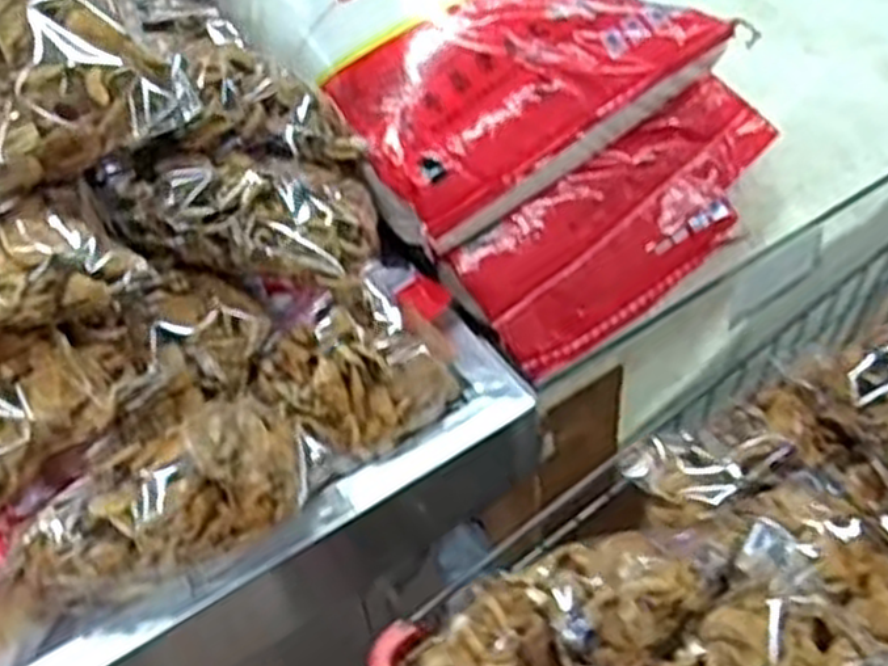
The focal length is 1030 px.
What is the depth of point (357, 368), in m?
0.709
